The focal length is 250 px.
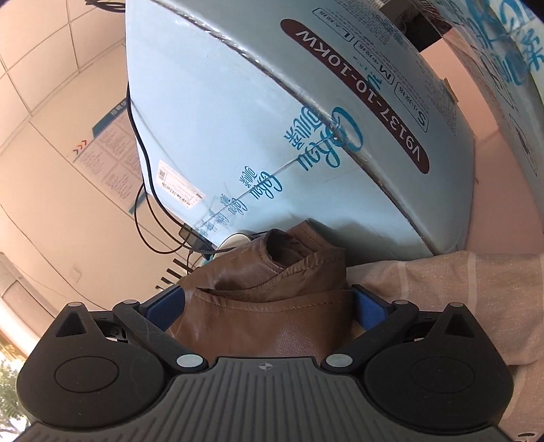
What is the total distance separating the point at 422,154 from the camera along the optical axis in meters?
0.130

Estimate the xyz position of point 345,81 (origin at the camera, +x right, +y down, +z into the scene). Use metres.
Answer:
(0.042, -0.074, 0.110)

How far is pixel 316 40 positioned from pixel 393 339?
0.459 ft

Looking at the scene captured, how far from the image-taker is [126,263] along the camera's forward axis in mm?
1636

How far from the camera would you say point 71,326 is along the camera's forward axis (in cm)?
6.5

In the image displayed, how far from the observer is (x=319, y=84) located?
0.103 metres

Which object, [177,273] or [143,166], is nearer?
[143,166]

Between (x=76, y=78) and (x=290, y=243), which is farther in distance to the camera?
(x=76, y=78)

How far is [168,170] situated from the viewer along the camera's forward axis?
0.856ft

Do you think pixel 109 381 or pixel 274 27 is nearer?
pixel 109 381

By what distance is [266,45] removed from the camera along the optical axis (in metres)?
0.094

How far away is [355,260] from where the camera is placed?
189mm

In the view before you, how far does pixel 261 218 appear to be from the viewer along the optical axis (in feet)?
0.744

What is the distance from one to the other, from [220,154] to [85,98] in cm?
237.0

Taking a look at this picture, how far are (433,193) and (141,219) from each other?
1892 millimetres

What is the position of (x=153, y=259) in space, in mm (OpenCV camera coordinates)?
(-805, 244, 1721)

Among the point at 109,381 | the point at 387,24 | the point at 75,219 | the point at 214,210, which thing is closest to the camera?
the point at 109,381

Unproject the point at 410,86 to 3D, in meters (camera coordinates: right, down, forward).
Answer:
(0.104, -0.099, 0.138)

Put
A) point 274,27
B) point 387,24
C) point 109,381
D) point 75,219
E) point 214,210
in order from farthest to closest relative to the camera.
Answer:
point 75,219
point 214,210
point 387,24
point 274,27
point 109,381

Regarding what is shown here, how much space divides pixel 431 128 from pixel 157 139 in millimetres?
222

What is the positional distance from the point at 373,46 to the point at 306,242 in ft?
0.485

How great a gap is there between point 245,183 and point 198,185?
82 mm

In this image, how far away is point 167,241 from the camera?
178.6 centimetres
